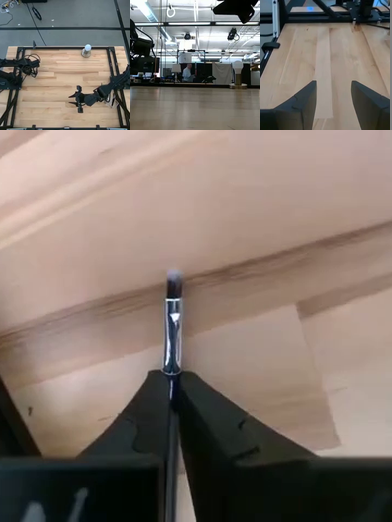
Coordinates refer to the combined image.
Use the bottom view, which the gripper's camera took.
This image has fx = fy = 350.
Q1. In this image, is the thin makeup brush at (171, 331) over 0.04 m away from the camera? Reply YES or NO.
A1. YES

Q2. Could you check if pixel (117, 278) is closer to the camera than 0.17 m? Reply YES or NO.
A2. YES

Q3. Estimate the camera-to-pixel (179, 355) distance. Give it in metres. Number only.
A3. 0.100

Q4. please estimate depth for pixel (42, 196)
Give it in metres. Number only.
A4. 0.090

